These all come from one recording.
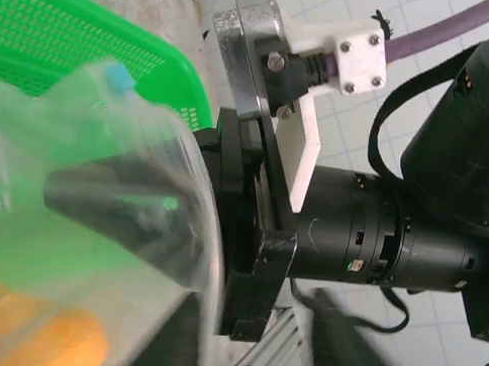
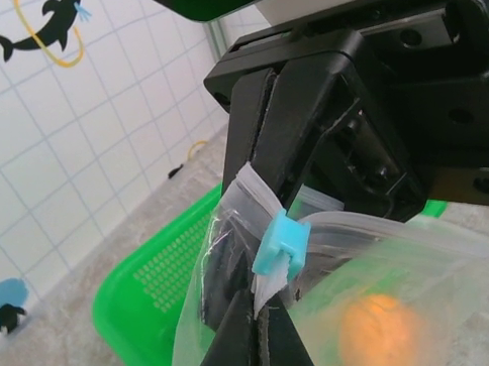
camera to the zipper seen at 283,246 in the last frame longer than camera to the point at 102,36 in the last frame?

no

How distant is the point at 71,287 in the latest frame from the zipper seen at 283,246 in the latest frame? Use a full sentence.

The direct distance between the zipper seen at 283,246 in the latest frame and the point at 71,287 in the latest frame works out to 0.607 m.

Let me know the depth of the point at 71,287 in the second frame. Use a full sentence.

In camera coordinates, the point at 71,287 in the second frame has a depth of 0.609 m.

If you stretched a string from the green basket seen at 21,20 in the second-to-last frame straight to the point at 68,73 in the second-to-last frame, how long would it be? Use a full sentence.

distance from the green basket seen at 21,20 in the second-to-last frame to the point at 68,73 in the second-to-last frame is roughly 0.093 m

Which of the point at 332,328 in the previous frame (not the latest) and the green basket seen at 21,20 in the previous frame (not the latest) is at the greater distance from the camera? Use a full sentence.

For the point at 332,328 in the previous frame (not the latest) versus the green basket seen at 21,20 in the previous frame (not the latest), the deeper object is the green basket seen at 21,20 in the previous frame (not the latest).

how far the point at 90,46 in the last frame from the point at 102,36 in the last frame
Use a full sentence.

The estimated distance from the point at 102,36 in the last frame to the point at 90,46 in the last frame is 0.030 m.

